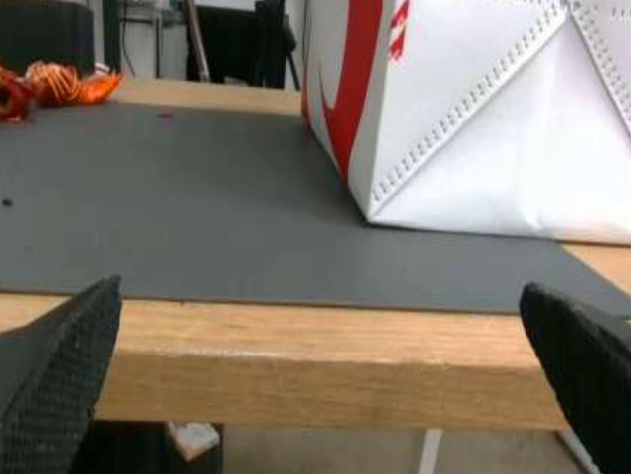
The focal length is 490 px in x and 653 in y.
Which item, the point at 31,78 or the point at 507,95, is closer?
the point at 507,95

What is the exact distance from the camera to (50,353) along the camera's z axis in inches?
3.26

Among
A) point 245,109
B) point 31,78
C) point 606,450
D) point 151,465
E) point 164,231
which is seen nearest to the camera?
point 606,450

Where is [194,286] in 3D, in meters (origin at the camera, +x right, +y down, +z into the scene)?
(-0.052, 0.016, 0.201)

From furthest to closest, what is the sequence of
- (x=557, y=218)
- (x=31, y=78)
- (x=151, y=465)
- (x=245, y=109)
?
1. (x=151, y=465)
2. (x=245, y=109)
3. (x=31, y=78)
4. (x=557, y=218)

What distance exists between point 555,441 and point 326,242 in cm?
152.1

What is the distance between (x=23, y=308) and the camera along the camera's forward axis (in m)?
0.18

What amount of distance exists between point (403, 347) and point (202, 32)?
2.70 meters

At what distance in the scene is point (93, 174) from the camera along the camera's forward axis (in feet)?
1.02

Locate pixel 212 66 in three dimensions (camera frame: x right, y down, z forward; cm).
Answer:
(-58.0, -71.2, 269.2)

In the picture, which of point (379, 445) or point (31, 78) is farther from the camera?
point (379, 445)

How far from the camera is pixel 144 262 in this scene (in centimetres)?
21.5

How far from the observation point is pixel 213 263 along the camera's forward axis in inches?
8.69

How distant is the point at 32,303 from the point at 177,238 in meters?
0.07

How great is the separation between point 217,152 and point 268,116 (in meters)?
0.17

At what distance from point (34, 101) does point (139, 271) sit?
1.158 feet

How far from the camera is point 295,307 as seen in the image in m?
0.20

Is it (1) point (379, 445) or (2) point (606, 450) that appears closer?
(2) point (606, 450)

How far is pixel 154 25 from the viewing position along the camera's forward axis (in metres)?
1.76

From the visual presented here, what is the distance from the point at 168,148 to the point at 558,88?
0.28 metres

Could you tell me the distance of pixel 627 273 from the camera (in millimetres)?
267

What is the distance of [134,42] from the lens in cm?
174.1

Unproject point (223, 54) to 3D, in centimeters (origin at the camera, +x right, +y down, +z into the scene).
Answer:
(-51.5, -75.5, 267.4)
